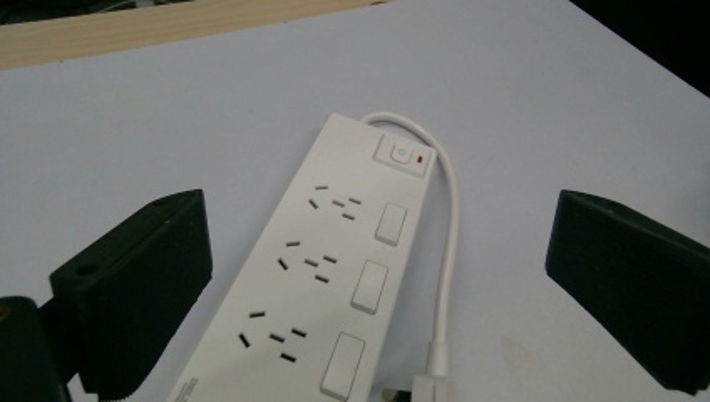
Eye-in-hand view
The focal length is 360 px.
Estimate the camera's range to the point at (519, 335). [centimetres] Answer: About 22.4 centimetres.
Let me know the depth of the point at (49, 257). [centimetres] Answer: About 21.1 centimetres.
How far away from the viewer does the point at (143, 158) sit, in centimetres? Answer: About 25.8 centimetres.
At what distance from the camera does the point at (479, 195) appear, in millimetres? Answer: About 280 millimetres.
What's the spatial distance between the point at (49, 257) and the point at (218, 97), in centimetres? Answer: About 16.2 centimetres.
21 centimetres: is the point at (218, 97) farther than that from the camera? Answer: Yes.
